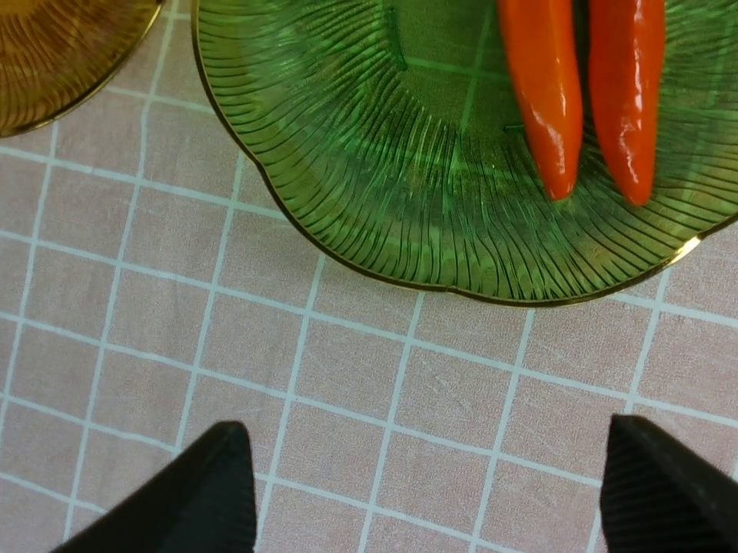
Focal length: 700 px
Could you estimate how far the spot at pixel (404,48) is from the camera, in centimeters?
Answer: Along the camera's viewing axis, the spot at pixel (404,48) is 30.8 cm out.
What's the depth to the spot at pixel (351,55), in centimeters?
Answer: The camera sees the spot at pixel (351,55) at a depth of 31.0 cm.
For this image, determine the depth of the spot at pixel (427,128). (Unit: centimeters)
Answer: The spot at pixel (427,128) sits 30.6 cm from the camera.
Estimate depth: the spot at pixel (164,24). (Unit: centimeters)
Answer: Relative to the camera, the spot at pixel (164,24) sits at a depth of 33.2 cm.
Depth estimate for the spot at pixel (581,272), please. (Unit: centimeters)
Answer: Seen from the camera, the spot at pixel (581,272) lies at a depth of 27.0 cm.
